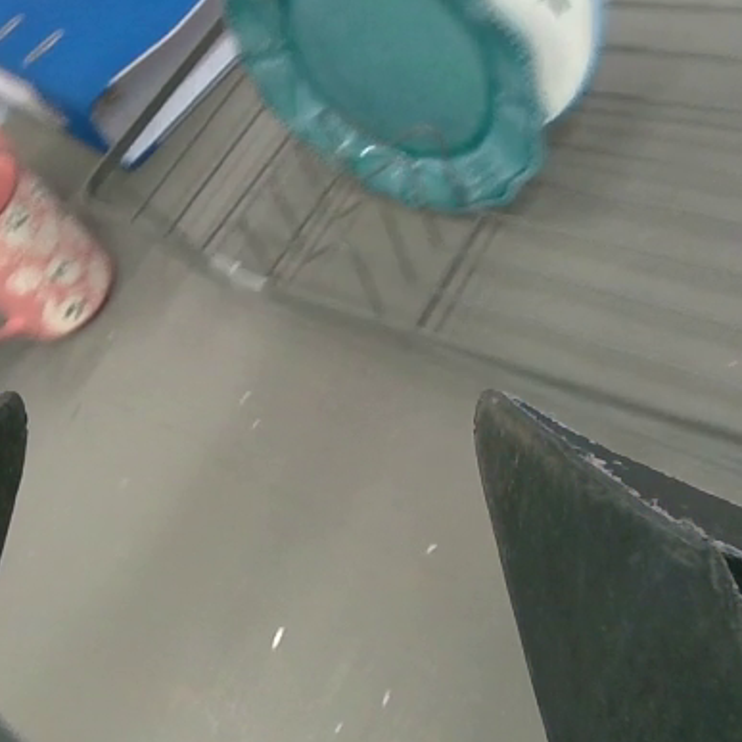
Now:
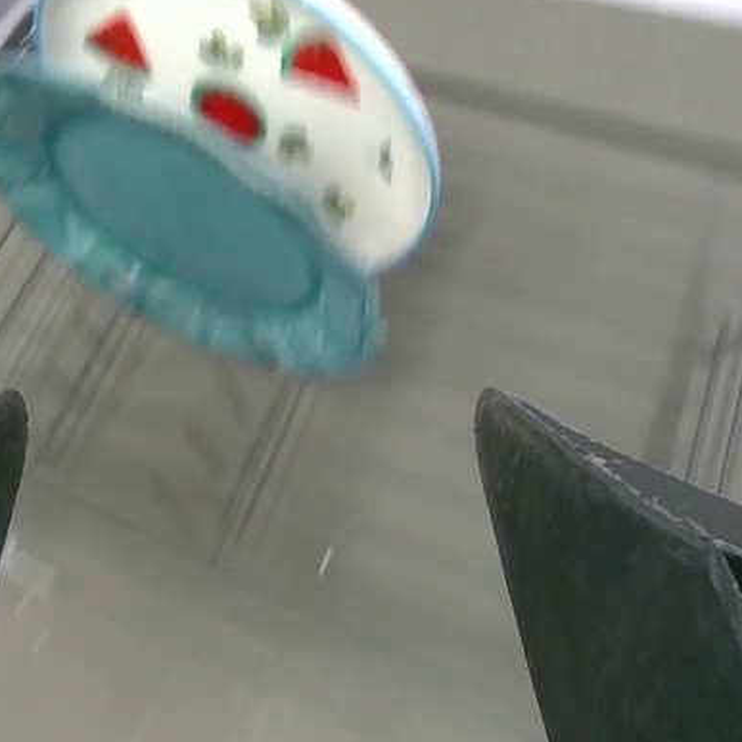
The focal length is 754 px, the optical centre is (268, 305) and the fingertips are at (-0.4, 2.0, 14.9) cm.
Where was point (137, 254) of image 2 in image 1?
[351, 121]
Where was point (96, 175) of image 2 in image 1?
[320, 28]
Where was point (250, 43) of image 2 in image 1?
out of view
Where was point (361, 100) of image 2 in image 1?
out of view
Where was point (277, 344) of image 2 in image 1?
[464, 178]
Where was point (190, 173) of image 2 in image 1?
[394, 0]
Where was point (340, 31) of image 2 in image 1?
out of view
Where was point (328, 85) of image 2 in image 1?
out of view
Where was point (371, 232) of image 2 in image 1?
[545, 71]
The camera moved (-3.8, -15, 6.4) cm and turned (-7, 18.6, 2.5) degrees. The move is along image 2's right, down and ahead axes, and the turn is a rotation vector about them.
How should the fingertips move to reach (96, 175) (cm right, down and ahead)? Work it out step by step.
Match in image 1: (320, 28)
Lens distortion: small
With the camera's turn undone = (320, 28) rotated by (7, -18.6, -2.5) degrees = (51, -91)
Parallax in y = -91 - 175 = -266 px
Pixels from centre = -91 - 305 = -396 px
Depth = (focal length * move down - pixels from centre * move ahead) / parallax = (754 * (-15) - (-396) * 6.4) / (-266) = (-11310 - (-2534.4)) / (-266) = -8775.6 / (-266) = 33.0 cm
Right of the camera = (x - centre x) * depth / focal length = (96 - 268) * 33.0 / 754 = -7.5 cm
Down from the camera = (y - centre y) * depth / focal length = (175 - 305) * 33.0 / 754 = -5.7 cm
From the fingertips = (right, down, depth) - fingertips = (-7.5, -5.7, 33.0) - (-0.4, 2.0, 14.9) = (-7.1, -7.7, 18.1) cm
Between the fingers? no
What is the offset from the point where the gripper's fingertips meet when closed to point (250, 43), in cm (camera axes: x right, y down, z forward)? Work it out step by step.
Match in image 1: out of view, so can't triangulate
Depth by eye ~ 29.9 cm
Right of the camera = (x - centre x) * depth / focal length = (250 - 268) * 29.9 / 754 = -0.7 cm
Down from the camera = (y - centre y) * depth / focal length = (43 - 305) * 29.9 / 754 = -10.4 cm
From the fingertips = (right, down, depth) - fingertips = (-0.7, -10.4, 29.9) - (-0.4, 2.0, 14.9) = (-0.3, -12.4, 15.0) cm
Between the fingers? no
